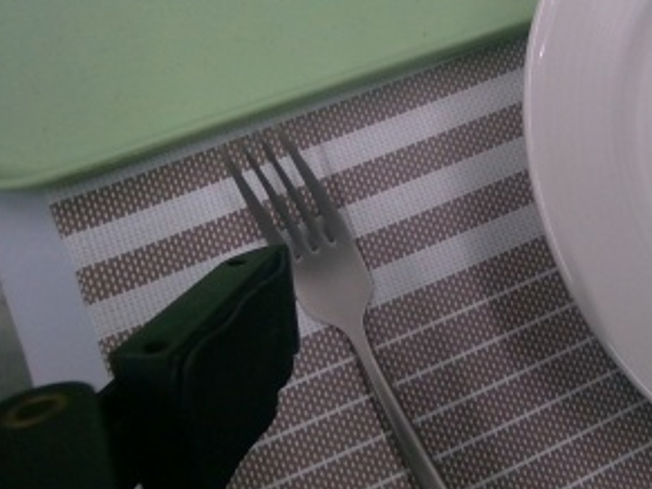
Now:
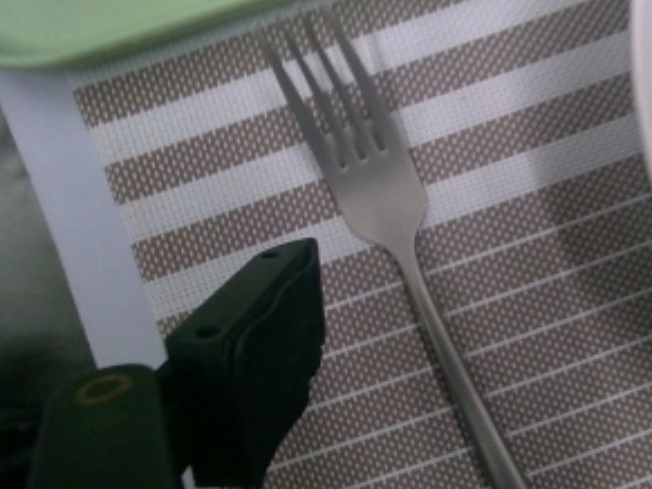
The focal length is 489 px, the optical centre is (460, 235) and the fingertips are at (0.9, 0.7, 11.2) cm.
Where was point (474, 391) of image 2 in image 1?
[424, 453]
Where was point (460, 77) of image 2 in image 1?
[397, 176]
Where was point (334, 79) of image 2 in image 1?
[288, 184]
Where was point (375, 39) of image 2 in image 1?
[323, 149]
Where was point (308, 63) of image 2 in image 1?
[264, 172]
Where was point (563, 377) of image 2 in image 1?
[505, 434]
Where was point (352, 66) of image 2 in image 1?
[303, 172]
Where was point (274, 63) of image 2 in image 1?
[235, 173]
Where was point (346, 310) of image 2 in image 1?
[303, 387]
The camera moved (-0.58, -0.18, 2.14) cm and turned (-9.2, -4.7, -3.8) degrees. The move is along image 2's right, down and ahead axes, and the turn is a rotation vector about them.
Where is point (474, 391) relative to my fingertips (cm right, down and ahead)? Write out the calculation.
In image 1: (424, 453)
Lens distortion: small
Without the rotation = (424, 453) rotated by (9.2, 4.7, 3.8) degrees = (454, 363)
Disparity in y = 363 − 391 = -28 px
Pixels from centre = 363 − 235 = 128 px
Depth = (focal length × move down − pixels from centre × move ahead) / disparity = (489 × (-0.18) − 128 × 2.14) / (-28) = (-88.02 − 273.92) / (-28) = -361.94 / (-28) = 12.9 cm
Right of the camera = (x − centre x) × depth / focal length = (474 − 460) × 12.9 / 489 = 0.4 cm
Down from the camera = (y − centre y) × depth / focal length = (391 − 235) × 12.9 / 489 = 4.1 cm
Offset = (right, down, depth) − fingertips = (0.4, 4.1, 12.9) − (0.9, 0.7, 11.2) = (-0.5, 3.4, 1.7) cm
Would closing now pinch that exact spot? no
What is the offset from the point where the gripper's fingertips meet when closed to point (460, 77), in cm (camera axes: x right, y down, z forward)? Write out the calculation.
In image 1: (397, 176)
Lens distortion: small
Without the rotation = (397, 176) rotated by (9.2, 4.7, 3.8) degrees = (443, 92)
Disparity in x = 443 − 460 = -17 px
Pixels from centre = 443 − 460 = -17 px
Depth = (focal length × move right − pixels from centre × move ahead) / disparity = (489 × (-0.58) − (-17) × 2.14) / (-17) = (-283.62 − (-36.38)) / (-17) = -247.24 / (-17) = 14.5 cm
Right of the camera = (x − centre x) × depth / focal length = (460 − 460) × 14.5 / 489 = 0.0 cm
Down from the camera = (y − centre y) × depth / focal length = (77 − 235) × 14.5 / 489 = -4.7 cm
Offset = (right, down, depth) − fingertips = (0.0, -4.7, 14.5) − (0.9, 0.7, 11.2) = (-0.9, -5.4, 3.3) cm
Would closing now pinch that exact spot? no
